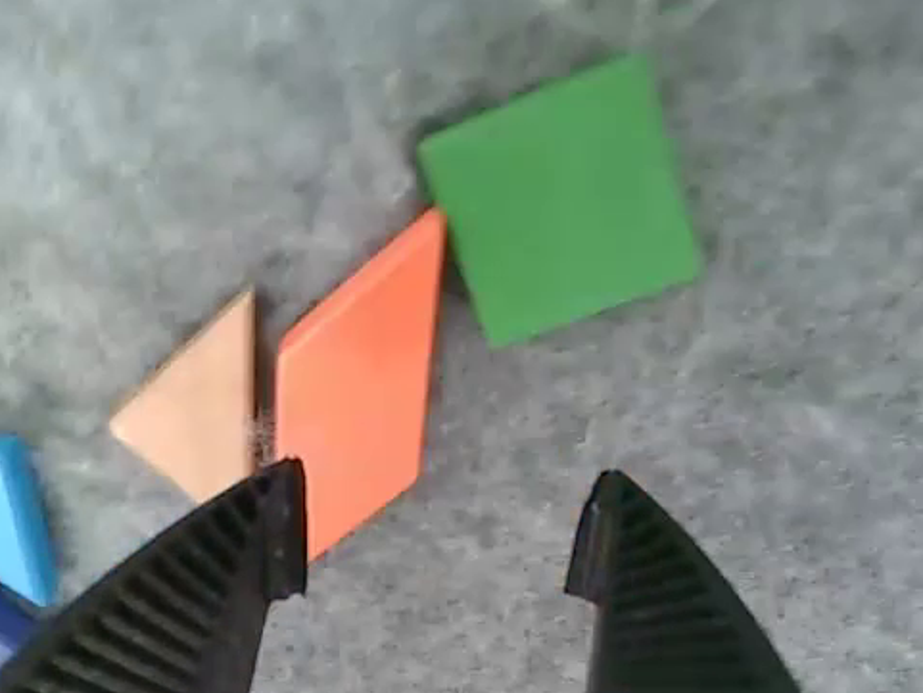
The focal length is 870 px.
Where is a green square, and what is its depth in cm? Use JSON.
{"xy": [565, 198], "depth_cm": 13.6}
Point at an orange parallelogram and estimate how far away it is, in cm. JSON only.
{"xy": [359, 382], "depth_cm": 14.8}
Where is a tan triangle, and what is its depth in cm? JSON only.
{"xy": [204, 417], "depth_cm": 15.3}
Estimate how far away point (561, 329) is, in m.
0.152
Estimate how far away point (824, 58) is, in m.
0.132
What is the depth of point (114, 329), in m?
0.155
